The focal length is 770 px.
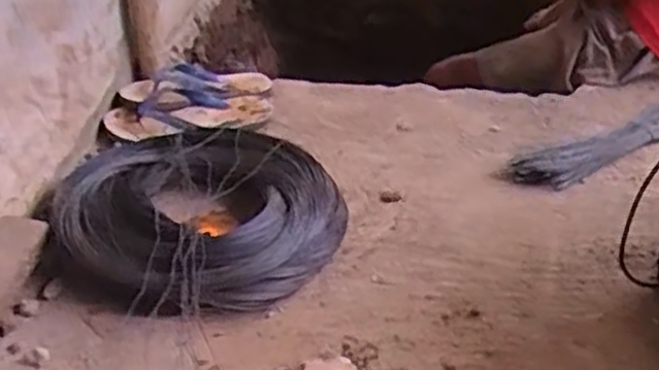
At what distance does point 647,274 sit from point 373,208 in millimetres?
372

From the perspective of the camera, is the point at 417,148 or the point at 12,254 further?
the point at 417,148

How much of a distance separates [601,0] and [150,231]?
3.120ft

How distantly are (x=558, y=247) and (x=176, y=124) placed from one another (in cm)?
55.3

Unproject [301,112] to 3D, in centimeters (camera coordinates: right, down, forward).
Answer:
(-4.5, -11.8, 125.5)

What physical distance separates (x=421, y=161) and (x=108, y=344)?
1.731 feet

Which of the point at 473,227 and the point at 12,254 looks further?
the point at 473,227

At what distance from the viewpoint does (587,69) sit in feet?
4.434

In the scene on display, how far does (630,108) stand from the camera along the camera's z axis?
1.268 metres

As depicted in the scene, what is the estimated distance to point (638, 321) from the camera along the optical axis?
35.73 inches

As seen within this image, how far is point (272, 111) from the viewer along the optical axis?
46.79 inches

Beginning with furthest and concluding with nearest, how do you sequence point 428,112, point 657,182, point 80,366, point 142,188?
point 428,112 > point 657,182 > point 142,188 > point 80,366

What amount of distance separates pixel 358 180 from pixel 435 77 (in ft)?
1.687

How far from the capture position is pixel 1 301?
879mm

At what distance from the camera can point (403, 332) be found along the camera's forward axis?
0.900 m

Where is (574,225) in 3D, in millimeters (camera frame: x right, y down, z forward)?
(343, 56, 1057)

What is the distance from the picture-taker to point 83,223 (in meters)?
0.917

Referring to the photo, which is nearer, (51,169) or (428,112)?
(51,169)

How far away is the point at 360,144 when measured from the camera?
46.10 inches

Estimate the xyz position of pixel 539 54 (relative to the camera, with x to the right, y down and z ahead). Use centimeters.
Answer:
(41.3, -25.7, 148.4)

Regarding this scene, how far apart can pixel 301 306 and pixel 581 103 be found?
663mm

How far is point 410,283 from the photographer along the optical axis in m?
0.963

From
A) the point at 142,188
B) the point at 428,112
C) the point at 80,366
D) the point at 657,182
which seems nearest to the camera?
the point at 80,366
